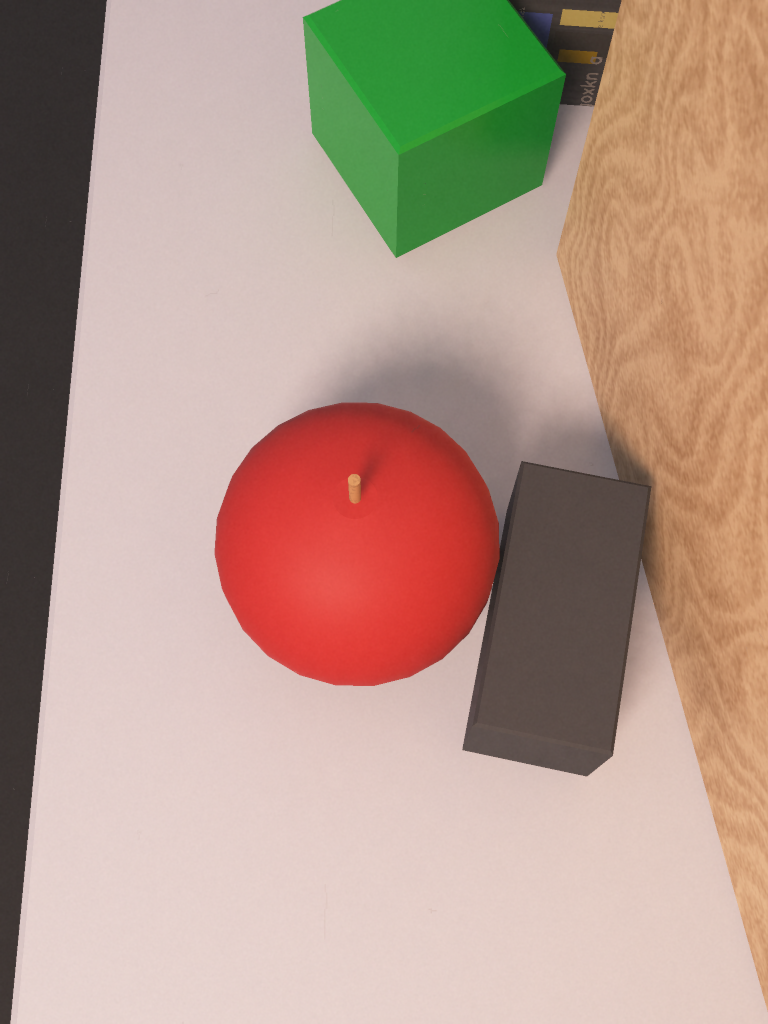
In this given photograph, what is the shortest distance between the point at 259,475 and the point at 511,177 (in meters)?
0.129

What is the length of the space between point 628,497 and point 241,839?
12.1 centimetres

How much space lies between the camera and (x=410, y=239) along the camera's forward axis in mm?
329

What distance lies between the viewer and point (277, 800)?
0.931ft

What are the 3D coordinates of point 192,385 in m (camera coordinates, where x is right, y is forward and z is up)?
(-0.052, 0.321, 0.034)

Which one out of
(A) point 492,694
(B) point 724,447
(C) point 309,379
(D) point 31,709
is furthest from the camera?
(D) point 31,709

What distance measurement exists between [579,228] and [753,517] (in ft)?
0.371

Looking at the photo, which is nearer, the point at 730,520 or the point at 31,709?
the point at 730,520

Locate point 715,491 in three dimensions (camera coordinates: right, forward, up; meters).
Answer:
(0.067, 0.241, 0.004)

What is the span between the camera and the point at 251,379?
1.056 ft

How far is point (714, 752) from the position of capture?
272mm

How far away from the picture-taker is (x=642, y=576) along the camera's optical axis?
0.303 metres

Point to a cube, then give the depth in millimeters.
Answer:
[430,109], 293 millimeters

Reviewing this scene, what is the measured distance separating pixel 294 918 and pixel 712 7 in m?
0.209

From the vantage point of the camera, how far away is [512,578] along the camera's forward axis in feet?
0.873

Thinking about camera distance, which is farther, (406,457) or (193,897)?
(193,897)

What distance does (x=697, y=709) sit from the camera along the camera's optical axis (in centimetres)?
28.0

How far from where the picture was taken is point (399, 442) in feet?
0.834
